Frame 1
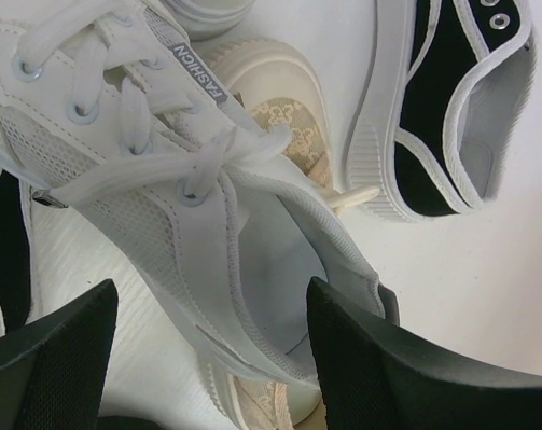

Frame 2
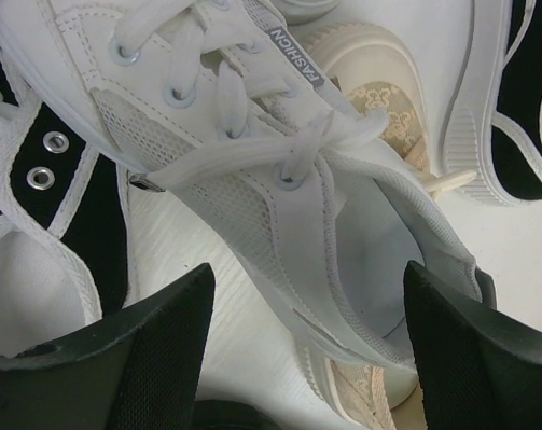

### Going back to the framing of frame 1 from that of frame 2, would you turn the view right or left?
right

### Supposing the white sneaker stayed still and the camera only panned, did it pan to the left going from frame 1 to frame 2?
yes

